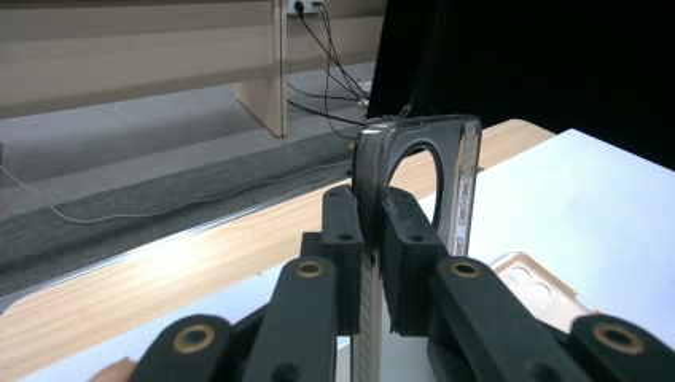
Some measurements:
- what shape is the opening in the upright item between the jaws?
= rounded, oval-looking
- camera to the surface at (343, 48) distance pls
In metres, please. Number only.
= 1.718
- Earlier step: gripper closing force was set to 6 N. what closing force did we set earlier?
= 6 N
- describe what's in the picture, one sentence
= A black two-jaw gripper holds a dark translucent phone case upright over a table with a white surface and wood-look edge, with another pale case lying nearby and cables on the carpet behind.
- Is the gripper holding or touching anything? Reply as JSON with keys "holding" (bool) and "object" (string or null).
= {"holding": true, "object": "dark translucent phone case"}
